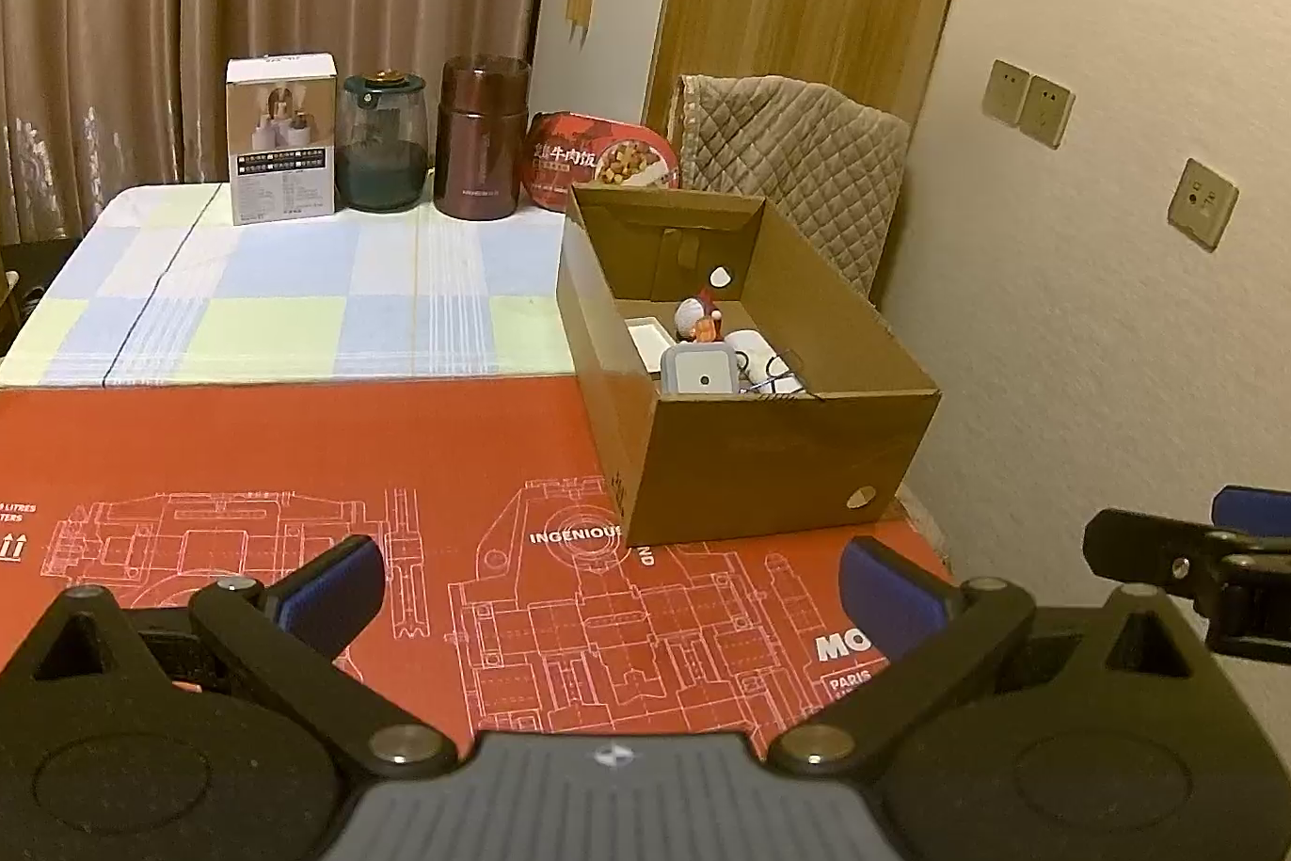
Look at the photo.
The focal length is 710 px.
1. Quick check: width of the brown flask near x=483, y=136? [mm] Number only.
104
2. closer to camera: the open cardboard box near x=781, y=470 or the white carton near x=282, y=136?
open cardboard box
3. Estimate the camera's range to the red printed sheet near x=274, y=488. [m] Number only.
0.461
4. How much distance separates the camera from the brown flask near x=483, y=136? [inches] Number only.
31.5
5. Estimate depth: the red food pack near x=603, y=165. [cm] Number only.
87.4
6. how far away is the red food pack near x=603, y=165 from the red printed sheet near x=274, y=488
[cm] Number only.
58.8
